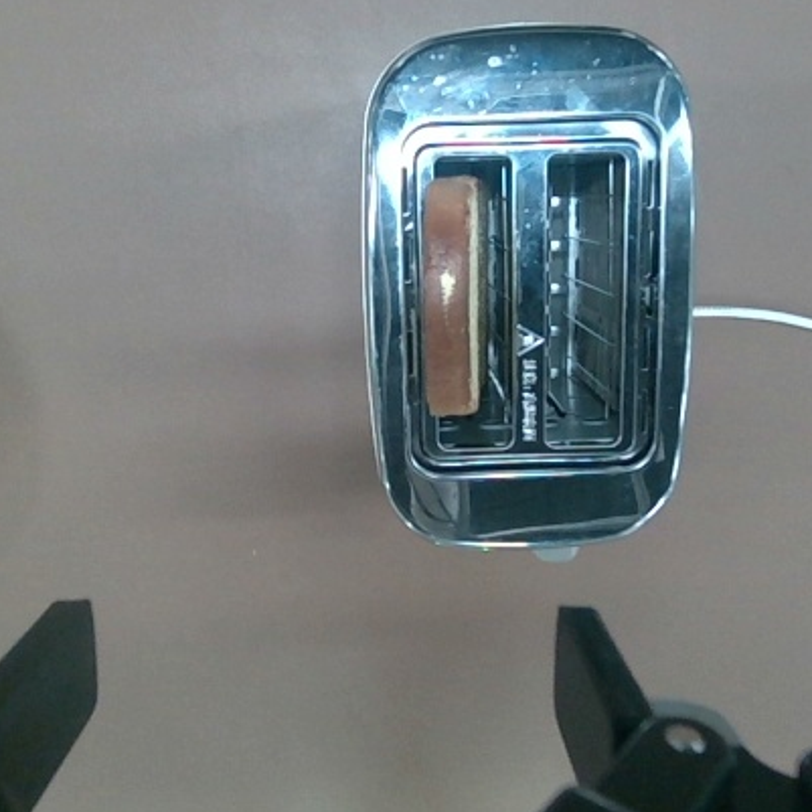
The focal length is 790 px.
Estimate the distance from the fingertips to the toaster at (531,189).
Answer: roughly 24.4 cm
